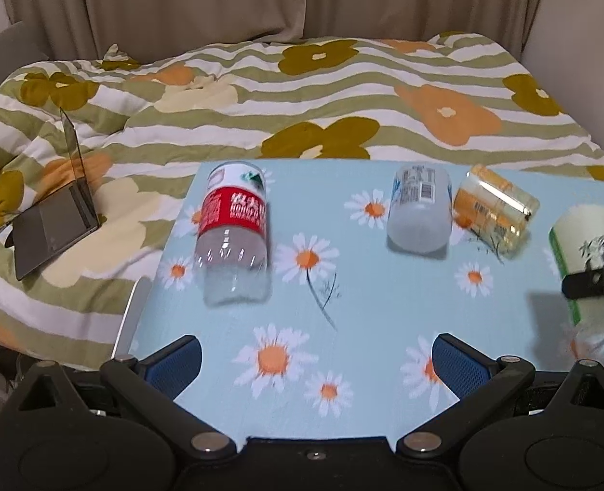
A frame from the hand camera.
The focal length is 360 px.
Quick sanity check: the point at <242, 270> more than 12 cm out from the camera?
Yes.
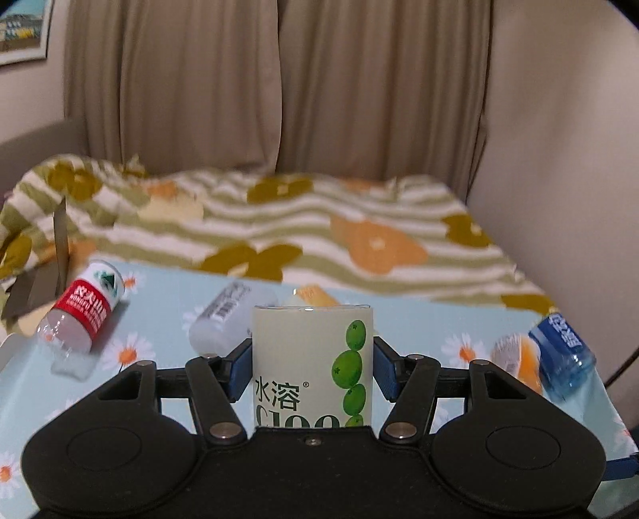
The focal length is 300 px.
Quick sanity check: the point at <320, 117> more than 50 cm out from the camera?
Yes.
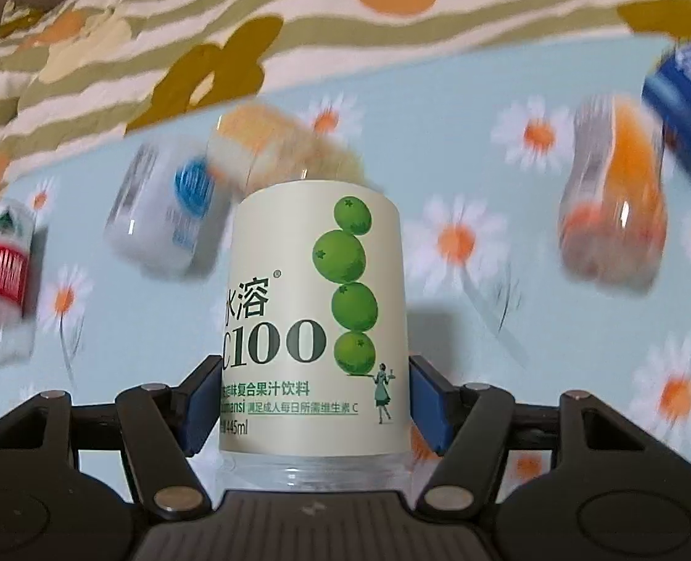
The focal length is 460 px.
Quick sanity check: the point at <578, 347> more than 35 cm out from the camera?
No.
